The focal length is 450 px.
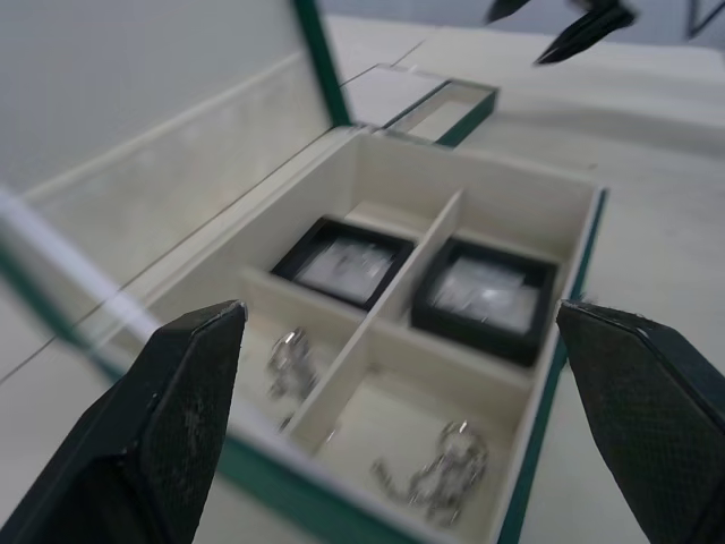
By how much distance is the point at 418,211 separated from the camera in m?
0.32

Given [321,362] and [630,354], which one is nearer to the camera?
[630,354]

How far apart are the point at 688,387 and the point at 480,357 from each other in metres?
0.17

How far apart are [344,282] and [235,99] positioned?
0.12 meters

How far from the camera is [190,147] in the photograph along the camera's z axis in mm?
232

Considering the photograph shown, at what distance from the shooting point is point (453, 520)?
17.5 cm

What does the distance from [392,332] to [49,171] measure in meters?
0.16

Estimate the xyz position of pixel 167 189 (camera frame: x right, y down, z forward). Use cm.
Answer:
(-9.8, -4.0, 22.2)

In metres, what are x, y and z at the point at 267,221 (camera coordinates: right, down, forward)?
(-0.055, -0.028, 0.257)

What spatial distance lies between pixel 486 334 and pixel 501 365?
1.7cm

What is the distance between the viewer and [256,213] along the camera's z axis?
0.823 feet

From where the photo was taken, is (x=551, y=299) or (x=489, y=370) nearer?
(x=489, y=370)

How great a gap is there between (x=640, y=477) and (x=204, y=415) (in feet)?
0.23

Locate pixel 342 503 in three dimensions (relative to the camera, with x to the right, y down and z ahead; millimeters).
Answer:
(-6, 69, 131)

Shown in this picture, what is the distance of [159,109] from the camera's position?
0.705ft

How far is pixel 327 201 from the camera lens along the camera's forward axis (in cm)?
31.0

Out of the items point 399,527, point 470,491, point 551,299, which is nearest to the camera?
point 399,527

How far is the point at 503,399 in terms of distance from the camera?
19.3 centimetres

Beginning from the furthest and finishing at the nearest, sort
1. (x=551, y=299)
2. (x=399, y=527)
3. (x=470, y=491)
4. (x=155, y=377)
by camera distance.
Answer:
(x=551, y=299)
(x=470, y=491)
(x=399, y=527)
(x=155, y=377)

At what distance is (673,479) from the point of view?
0.206 feet

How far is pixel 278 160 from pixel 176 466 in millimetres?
247

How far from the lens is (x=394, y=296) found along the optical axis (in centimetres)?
24.0
